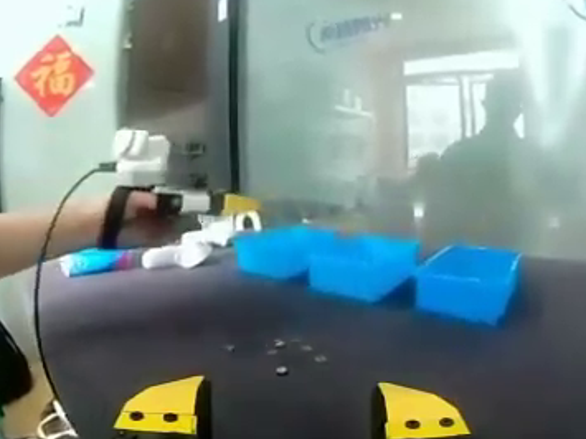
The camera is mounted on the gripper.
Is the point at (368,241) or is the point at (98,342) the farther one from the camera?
The point at (368,241)
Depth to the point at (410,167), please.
About 28.9 in
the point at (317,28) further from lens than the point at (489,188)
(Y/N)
Y
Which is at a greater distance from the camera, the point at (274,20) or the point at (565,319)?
The point at (274,20)
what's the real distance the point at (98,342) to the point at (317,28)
About 33.7 in
